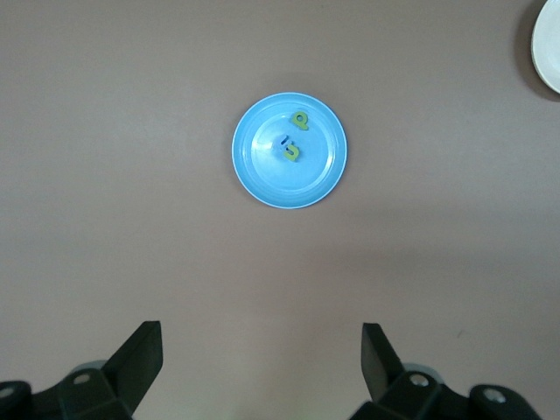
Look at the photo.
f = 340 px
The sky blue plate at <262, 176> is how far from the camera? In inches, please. 24.2 inches
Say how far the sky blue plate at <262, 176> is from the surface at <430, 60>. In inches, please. 14.1 inches
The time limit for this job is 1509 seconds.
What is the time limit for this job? 1509 seconds
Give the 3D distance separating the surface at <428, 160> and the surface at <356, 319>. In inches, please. 13.0 inches
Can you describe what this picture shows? A blue plate holding a few small letter-like pieces sits on a plain surface, with part of a white round object at the upper right and black gripper parts at the bottom.
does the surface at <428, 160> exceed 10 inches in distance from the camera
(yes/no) yes
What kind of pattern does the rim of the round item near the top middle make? Circular rings
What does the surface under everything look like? Plain, light greyish-beige
